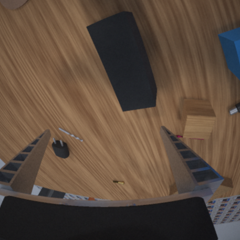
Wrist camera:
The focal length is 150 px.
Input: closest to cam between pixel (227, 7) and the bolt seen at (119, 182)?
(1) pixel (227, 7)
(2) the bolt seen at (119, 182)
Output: 1
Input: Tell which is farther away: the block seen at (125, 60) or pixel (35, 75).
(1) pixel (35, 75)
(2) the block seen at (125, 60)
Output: 1
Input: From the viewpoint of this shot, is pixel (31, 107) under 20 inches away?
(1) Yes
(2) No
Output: 1
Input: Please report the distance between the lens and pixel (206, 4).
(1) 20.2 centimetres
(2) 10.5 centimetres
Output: 2
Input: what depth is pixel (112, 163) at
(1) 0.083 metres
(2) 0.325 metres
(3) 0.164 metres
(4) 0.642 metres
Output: 2
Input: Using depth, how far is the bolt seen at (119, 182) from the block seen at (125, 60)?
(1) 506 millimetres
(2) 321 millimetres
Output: 2
